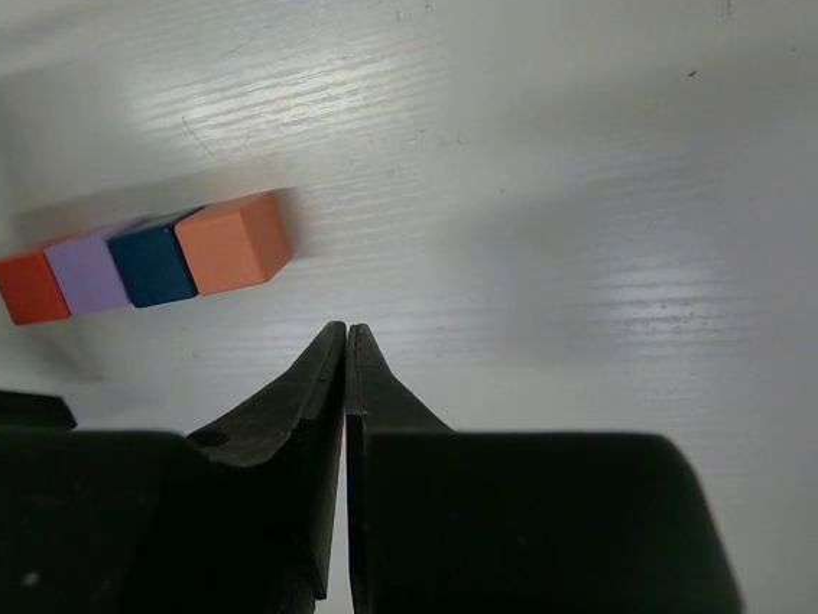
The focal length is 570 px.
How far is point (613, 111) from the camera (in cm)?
19.2
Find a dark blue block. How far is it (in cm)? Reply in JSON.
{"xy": [148, 256], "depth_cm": 21.5}
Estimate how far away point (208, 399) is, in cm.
27.0
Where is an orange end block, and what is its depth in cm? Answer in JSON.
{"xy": [23, 275], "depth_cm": 23.1}
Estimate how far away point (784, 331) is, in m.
0.20
